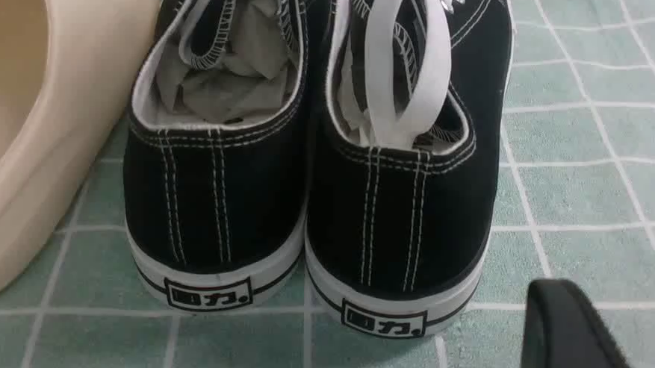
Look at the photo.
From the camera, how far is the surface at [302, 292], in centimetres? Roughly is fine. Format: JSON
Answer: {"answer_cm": 27}
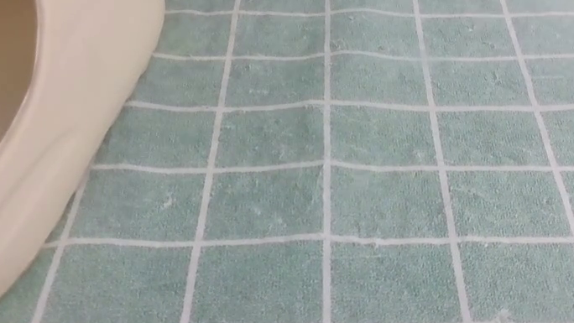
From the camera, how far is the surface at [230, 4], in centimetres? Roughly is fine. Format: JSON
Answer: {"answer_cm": 42}
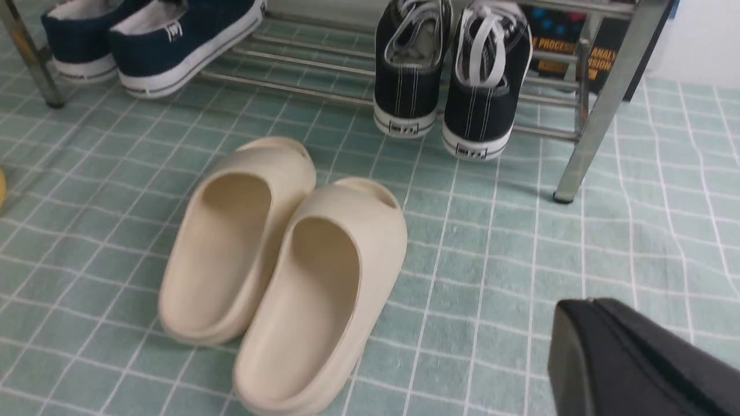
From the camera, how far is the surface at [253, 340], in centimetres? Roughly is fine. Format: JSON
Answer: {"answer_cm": 44}
